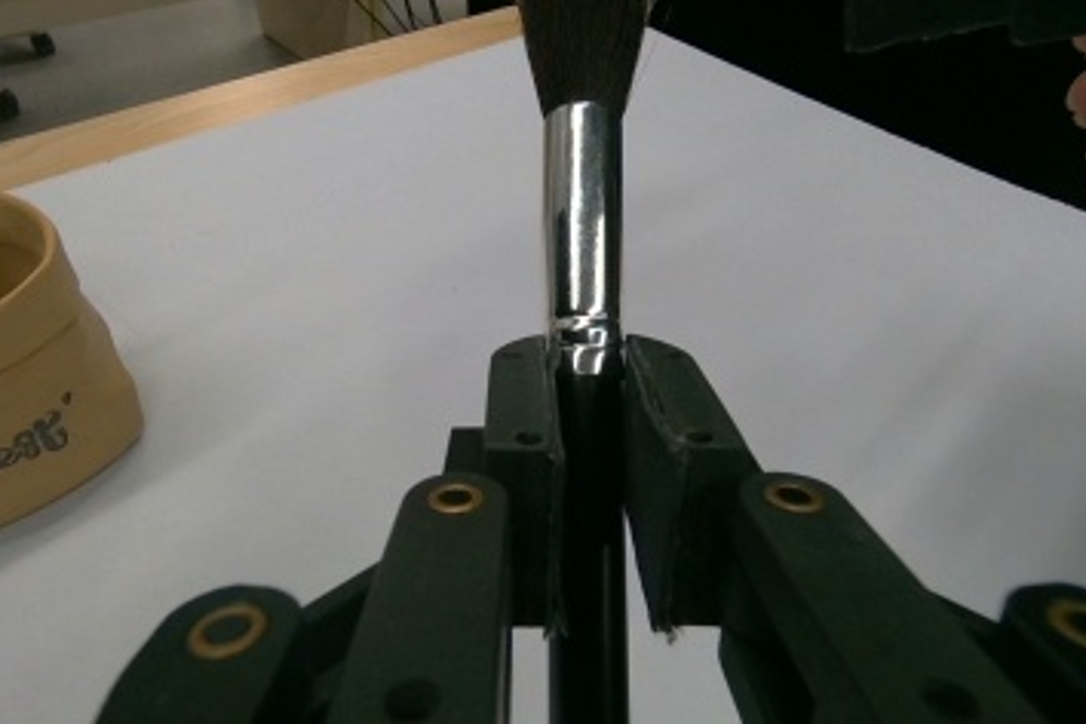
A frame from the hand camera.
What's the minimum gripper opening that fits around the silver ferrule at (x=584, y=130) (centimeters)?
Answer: Approx. 1.0 centimeters.
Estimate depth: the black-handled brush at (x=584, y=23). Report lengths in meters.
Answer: Approx. 0.094 meters.
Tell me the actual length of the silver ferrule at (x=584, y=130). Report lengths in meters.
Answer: Approx. 0.038 meters.
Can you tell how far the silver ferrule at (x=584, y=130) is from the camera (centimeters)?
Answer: Approx. 9.3 centimeters.
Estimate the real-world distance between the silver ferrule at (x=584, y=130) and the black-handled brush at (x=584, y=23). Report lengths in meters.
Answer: Approx. 0.016 meters.
